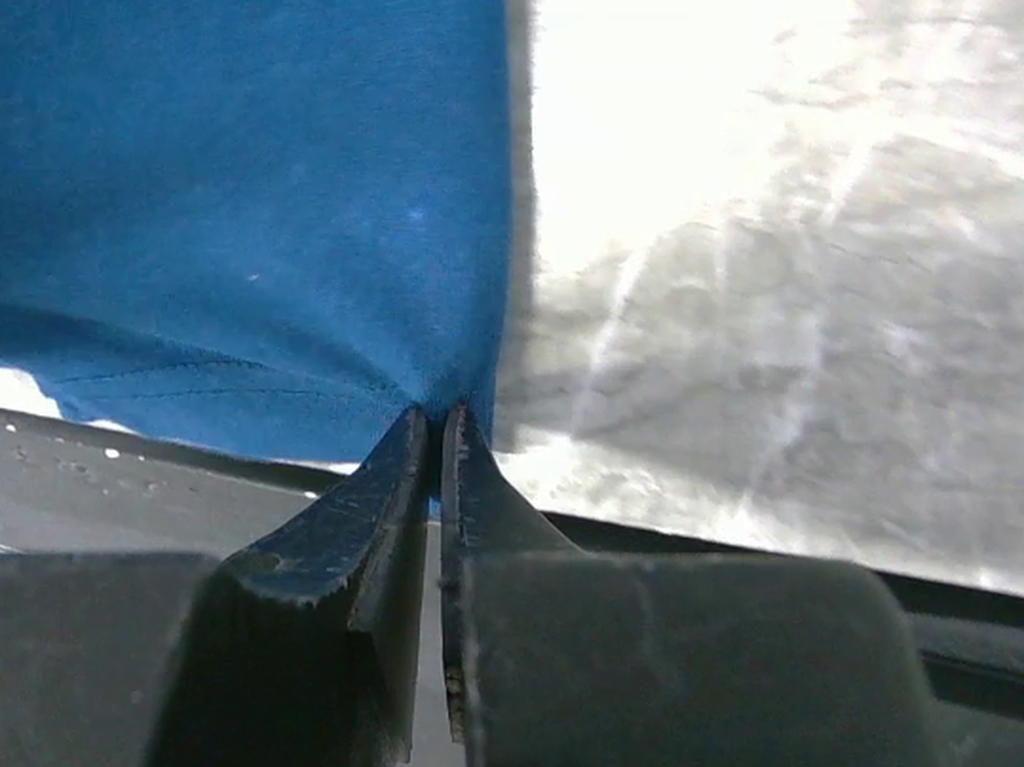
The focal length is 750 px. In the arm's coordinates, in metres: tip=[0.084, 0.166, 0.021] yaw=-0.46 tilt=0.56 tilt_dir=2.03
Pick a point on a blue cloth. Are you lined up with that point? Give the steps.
Blue cloth: pixel (198, 130)
Spot straight below the gripper: (448, 417)
Gap right in the picture ≈ -0.052 m
Gap up in the picture ≈ 0.053 m
Picture right, in the arm's axes = (cos(yaw), sin(yaw)) = (cos(-0.46), sin(-0.46)) = (0.896, -0.444)
Picture up, in the arm's axes = (-sin(yaw), cos(yaw)) = (0.444, 0.896)
Move = gap right × picture right + gap up × picture up = -0.052 × (0.896, -0.444) + 0.053 × (0.444, 0.896) = (-0.023, 0.071) m
Goal = tip + move = (0.084, 0.166) + (-0.023, 0.071) = (0.061, 0.237) m
Length of the move = √((-0.023)² + 0.071²) = 0.075 m
Lined up (within 0.02 m)? 0.075 ≥ 0.02, so no
